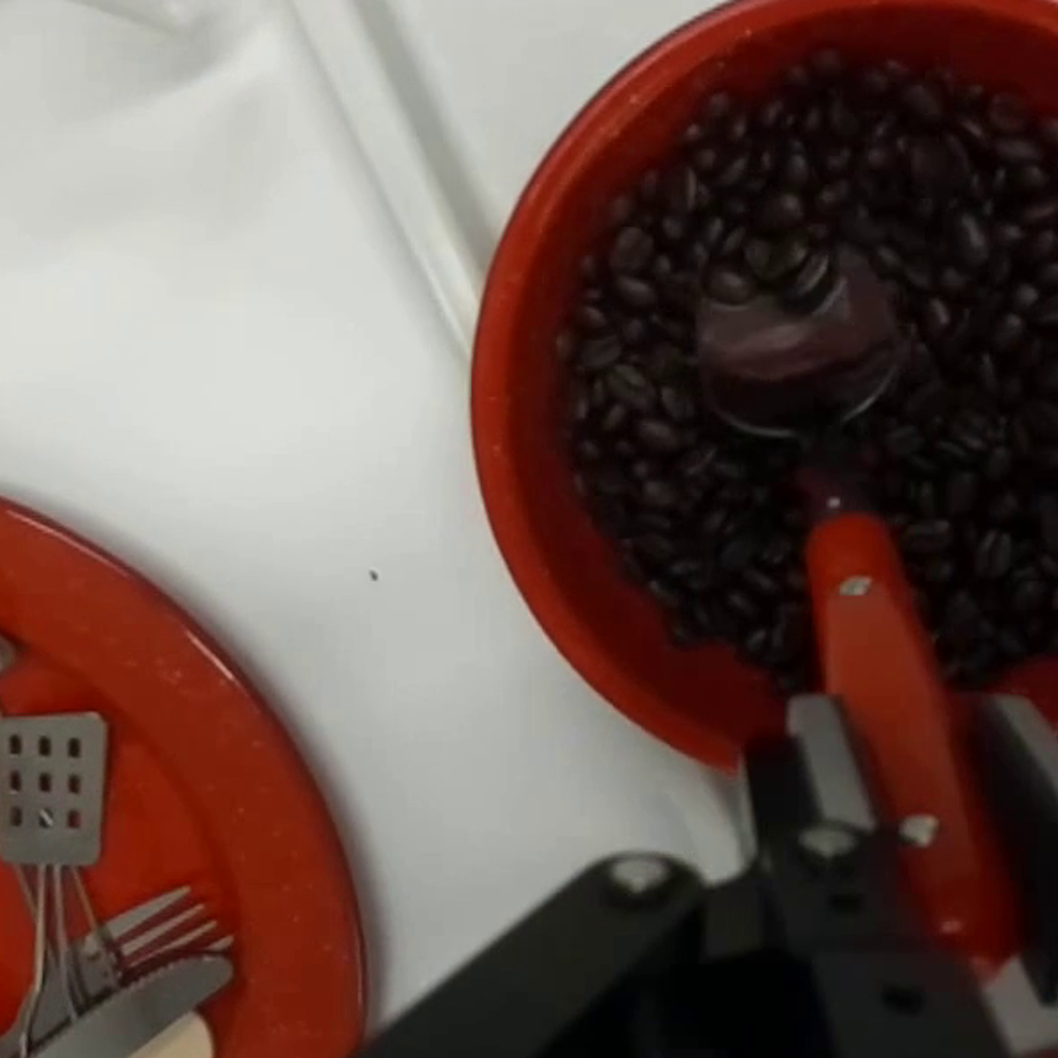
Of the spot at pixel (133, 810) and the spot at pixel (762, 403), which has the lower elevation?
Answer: It's the spot at pixel (133, 810).
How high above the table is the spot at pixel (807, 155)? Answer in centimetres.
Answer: It's 3.9 cm up.
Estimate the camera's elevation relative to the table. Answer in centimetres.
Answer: It's 31.7 cm up.
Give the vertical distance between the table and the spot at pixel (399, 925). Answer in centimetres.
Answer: Its height is 0.0 cm.
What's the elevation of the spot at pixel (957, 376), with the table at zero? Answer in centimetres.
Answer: It's 3.1 cm up.
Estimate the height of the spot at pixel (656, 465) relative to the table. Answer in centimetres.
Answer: Its height is 3.5 cm.
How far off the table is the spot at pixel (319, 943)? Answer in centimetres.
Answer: It's 1.9 cm up.
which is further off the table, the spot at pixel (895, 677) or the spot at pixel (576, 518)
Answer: It's the spot at pixel (895, 677).
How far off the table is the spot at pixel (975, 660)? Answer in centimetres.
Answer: It's 3.4 cm up.
